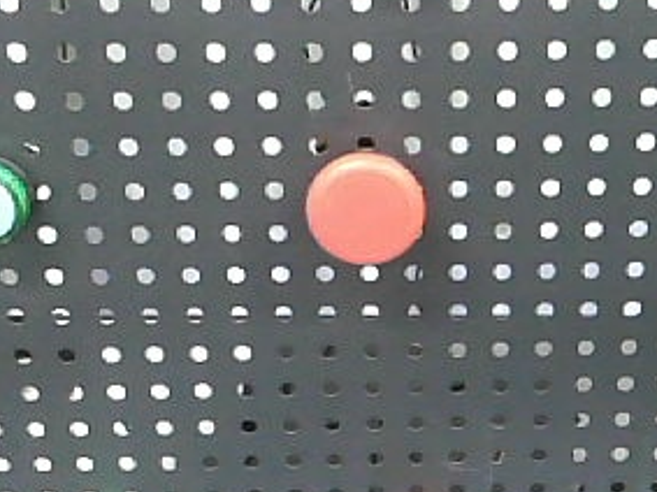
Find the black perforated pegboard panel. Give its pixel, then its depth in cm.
(233, 312), 41.0 cm
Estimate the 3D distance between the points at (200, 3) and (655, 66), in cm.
14.8
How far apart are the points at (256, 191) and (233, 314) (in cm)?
4.8
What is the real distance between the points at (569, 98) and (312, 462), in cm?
16.9
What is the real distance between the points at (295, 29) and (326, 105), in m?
0.027
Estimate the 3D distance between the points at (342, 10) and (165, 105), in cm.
6.7
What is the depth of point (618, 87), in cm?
37.5
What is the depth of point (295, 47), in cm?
36.9
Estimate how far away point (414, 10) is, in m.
0.365
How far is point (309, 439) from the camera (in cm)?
43.5
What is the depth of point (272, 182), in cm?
38.8
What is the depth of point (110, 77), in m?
0.371
